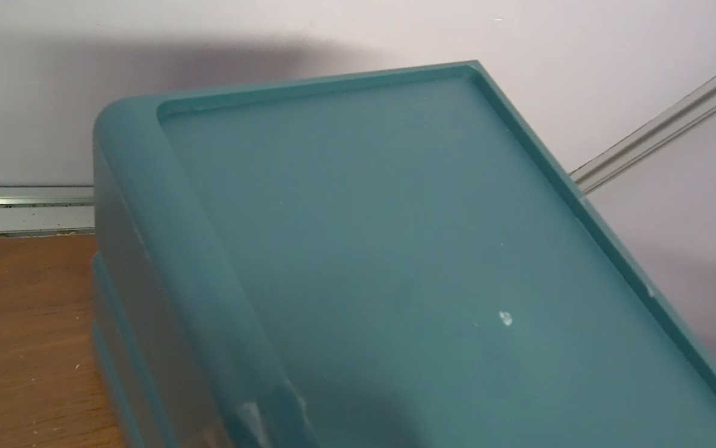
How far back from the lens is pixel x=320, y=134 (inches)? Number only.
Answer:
5.5
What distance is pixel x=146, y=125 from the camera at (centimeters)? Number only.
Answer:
10.2
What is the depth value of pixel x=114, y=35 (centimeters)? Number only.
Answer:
21.1
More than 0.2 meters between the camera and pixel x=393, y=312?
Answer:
Nope.
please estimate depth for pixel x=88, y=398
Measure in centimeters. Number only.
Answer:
24.3
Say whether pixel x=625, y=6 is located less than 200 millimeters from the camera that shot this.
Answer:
Nope.
